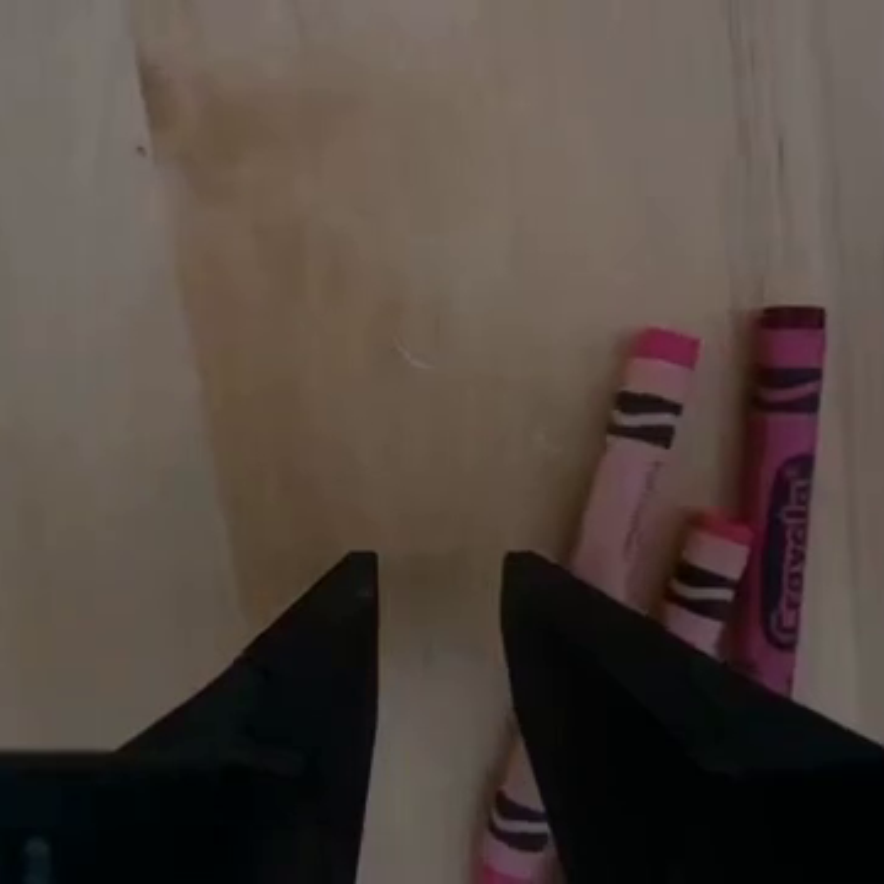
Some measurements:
From the wrist cam's point of view, where is the magenta crayon at pixel (789,335) relative to the gripper's aim, horizontally and vertically?
2 inches right / 1 inch up
From the camera, how far is the pink crayon at pixel (642,433)?
4 inches
Is the arm lined up on the pink crayon at pixel (642,433), give or take 0.59 inches? Answer yes or no.
no
